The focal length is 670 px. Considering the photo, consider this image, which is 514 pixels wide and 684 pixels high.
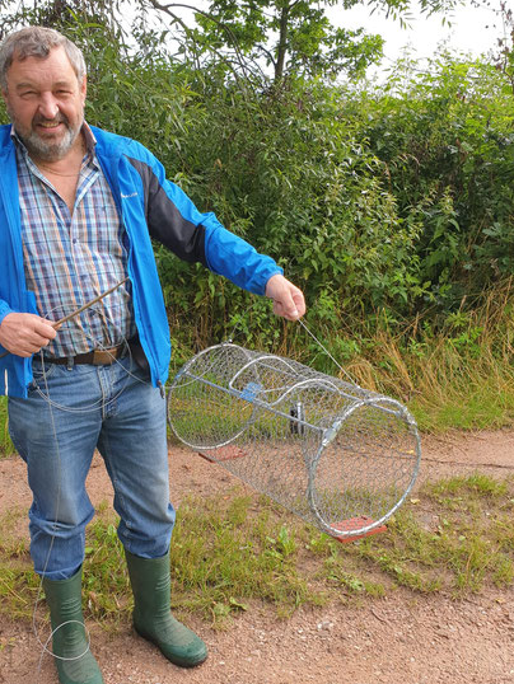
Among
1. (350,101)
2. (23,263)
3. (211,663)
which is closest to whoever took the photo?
(23,263)

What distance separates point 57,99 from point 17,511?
94.8 inches

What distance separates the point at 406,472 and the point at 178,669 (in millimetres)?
1889

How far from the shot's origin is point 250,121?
5467 mm

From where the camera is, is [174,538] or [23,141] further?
[174,538]

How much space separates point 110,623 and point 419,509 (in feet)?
6.25

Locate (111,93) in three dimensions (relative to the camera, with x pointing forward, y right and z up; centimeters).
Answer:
(477, -104, 177)

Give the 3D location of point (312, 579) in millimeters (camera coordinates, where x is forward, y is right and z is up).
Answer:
(3171, 263, -1133)

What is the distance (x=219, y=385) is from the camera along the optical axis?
3889 mm

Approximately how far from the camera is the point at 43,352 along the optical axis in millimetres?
2134

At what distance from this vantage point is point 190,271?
546 cm

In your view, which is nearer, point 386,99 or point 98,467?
point 98,467

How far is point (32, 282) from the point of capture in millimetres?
2098

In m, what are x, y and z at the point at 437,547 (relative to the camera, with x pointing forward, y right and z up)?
(3.43, 0.92, -1.05)

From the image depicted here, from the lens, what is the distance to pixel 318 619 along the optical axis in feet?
9.58

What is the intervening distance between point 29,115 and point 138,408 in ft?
3.32

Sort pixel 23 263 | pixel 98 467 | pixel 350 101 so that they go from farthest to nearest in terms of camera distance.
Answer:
1. pixel 350 101
2. pixel 98 467
3. pixel 23 263

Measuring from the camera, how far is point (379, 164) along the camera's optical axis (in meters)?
6.44

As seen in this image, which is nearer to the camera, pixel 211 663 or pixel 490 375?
pixel 211 663

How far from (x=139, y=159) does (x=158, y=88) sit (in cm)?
295

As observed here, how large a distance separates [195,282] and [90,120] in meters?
1.48

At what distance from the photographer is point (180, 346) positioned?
5.51 metres

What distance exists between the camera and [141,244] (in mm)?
2247
